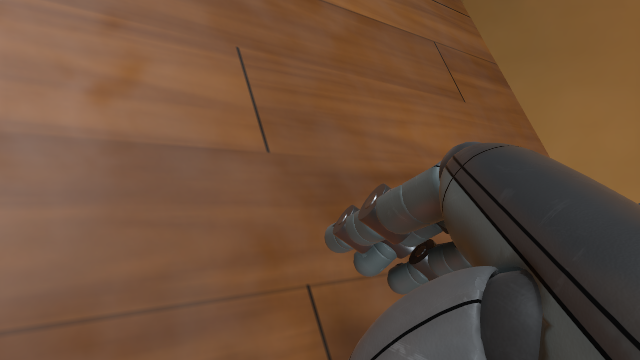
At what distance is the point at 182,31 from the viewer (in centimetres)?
31.3

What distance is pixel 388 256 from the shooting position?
0.764 ft

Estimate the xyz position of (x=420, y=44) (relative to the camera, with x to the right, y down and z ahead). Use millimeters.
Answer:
(116, -156, 536)

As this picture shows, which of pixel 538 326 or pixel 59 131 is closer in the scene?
pixel 538 326

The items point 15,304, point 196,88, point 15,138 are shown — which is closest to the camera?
point 15,304

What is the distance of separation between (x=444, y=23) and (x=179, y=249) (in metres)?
0.511

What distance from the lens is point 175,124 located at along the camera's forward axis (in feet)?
0.887

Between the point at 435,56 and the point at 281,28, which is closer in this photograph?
the point at 281,28

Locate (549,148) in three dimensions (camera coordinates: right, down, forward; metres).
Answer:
(0.398, -0.055, 0.808)

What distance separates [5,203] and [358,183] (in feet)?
0.714

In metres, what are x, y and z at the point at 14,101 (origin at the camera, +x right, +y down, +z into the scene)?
(-0.145, -0.037, 0.221)

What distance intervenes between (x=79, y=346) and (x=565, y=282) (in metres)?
0.183

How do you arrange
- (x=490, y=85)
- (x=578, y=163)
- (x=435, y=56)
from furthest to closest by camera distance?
(x=578, y=163) > (x=490, y=85) > (x=435, y=56)

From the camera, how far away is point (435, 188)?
0.151 metres

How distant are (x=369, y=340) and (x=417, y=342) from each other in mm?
14

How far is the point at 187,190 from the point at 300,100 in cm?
13.1

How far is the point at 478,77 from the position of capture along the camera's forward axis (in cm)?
59.2

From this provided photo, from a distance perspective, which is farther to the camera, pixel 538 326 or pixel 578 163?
pixel 578 163

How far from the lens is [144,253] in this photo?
221 mm

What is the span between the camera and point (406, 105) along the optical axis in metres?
0.445

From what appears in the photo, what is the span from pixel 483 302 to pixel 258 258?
0.185 meters

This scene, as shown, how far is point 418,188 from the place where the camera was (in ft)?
0.520

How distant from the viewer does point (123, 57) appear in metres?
0.272
